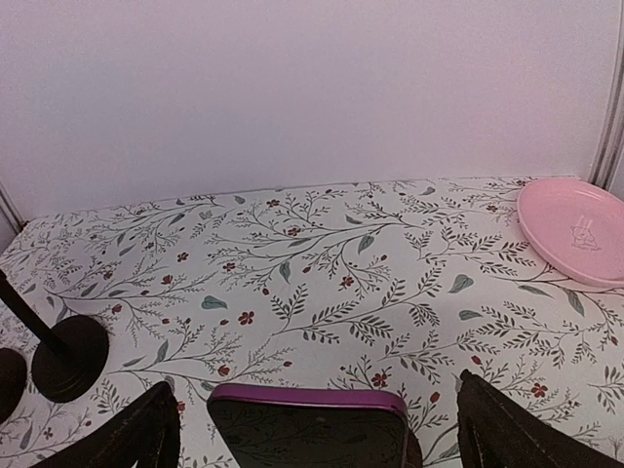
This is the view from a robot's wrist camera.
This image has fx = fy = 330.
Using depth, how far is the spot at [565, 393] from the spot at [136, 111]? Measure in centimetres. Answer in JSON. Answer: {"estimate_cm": 61.2}
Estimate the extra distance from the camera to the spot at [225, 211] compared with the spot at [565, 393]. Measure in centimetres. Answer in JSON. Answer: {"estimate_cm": 26.9}
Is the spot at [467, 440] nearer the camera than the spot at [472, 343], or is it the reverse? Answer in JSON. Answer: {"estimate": "spot at [467, 440]"}
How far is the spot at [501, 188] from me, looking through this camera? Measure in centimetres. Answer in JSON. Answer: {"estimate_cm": 41.9}
